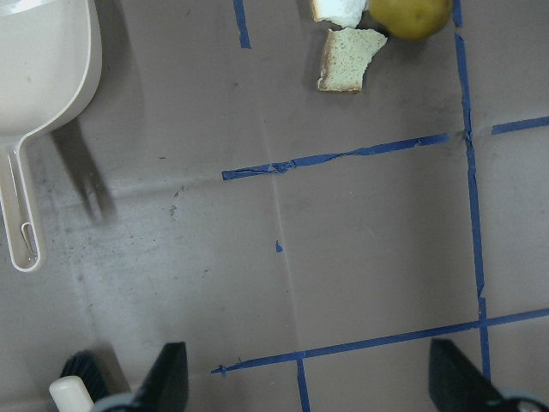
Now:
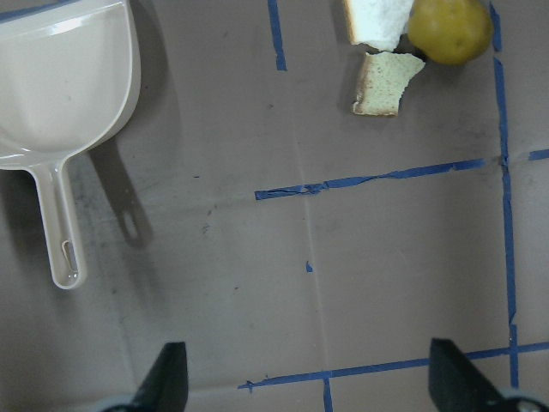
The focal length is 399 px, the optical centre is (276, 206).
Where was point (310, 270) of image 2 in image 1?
[280, 250]
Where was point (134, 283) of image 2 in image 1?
[101, 269]
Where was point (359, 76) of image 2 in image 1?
[323, 53]
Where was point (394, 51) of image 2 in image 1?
[356, 27]
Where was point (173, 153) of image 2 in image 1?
[137, 134]
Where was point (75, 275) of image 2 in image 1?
[36, 257]
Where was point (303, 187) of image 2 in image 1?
[270, 166]
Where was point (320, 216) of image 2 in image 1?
[288, 195]
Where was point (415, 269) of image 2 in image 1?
[384, 245]
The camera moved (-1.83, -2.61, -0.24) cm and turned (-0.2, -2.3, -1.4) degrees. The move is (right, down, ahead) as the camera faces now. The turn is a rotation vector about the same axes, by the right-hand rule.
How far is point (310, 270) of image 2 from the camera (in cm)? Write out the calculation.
Match in image 1: (280, 250)
Lens distortion: small
Corrected for the turn = (280, 250) rotated by (0.2, 2.3, 1.4) degrees = (295, 249)
Disparity in y = 249 - 270 = -21 px
Pixels from centre = 249 - 206 = 43 px
Depth = (focal length * move down - pixels from centre * move ahead) / disparity = (399 * (-2.61) - 43 * (-0.24)) / (-21) = (-1041.39 - (-10.32)) / (-21) = -1031.07 / (-21) = 49.1 cm
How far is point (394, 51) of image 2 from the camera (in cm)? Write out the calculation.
Match in image 1: (356, 27)
Lens distortion: small
Corrected for the turn = (356, 27) rotated by (0.2, 2.3, 1.4) degrees = (377, 26)
Disparity in y = 26 - 51 = -25 px
Pixels from centre = 26 - 206 = -180 px
Depth = (focal length * move down - pixels from centre * move ahead) / disparity = (399 * (-2.61) - (-180) * (-0.24)) / (-25) = (-1041.39 - 43.2) / (-25) = -1084.59 / (-25) = 43.4 cm
